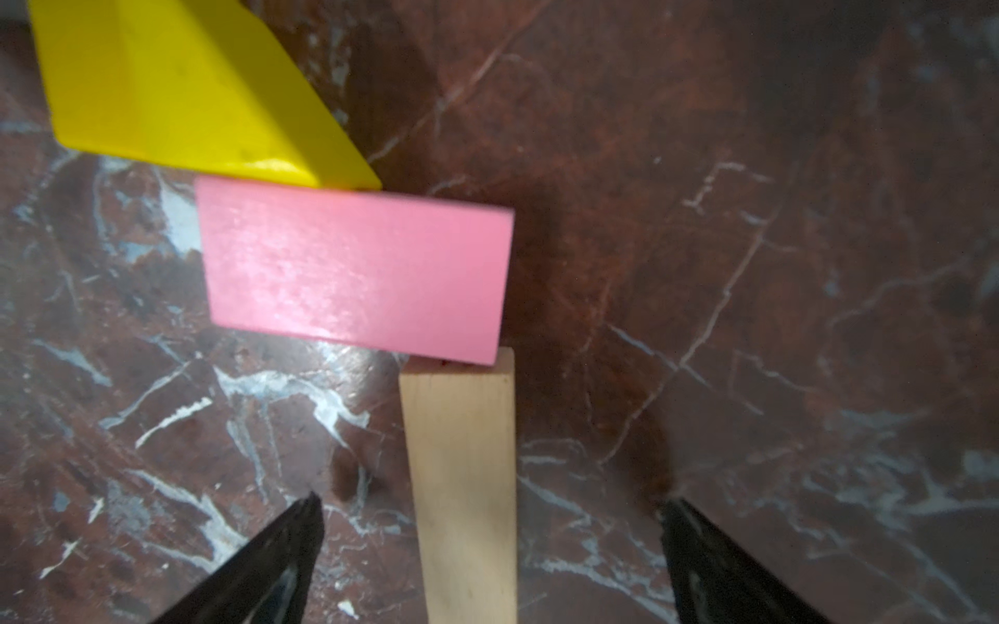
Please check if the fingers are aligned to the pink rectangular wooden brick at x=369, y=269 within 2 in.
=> No
